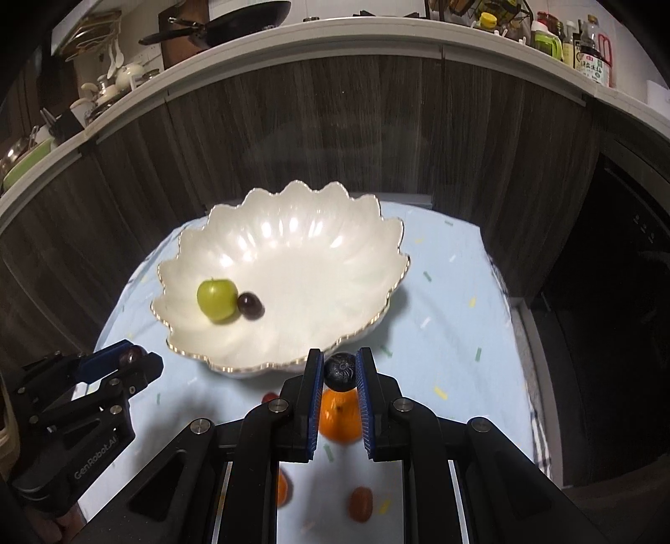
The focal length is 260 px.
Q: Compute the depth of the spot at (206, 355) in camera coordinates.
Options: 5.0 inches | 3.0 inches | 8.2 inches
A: 8.2 inches
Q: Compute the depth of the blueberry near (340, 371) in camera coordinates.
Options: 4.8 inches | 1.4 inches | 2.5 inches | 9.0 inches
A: 4.8 inches
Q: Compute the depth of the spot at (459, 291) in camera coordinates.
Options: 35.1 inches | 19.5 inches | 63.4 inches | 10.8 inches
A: 10.8 inches
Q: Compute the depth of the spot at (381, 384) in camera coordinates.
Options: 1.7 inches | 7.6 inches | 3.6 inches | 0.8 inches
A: 3.6 inches
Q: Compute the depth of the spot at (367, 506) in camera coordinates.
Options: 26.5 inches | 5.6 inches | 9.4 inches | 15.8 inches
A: 5.6 inches
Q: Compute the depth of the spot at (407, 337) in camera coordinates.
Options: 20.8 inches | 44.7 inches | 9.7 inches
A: 9.7 inches
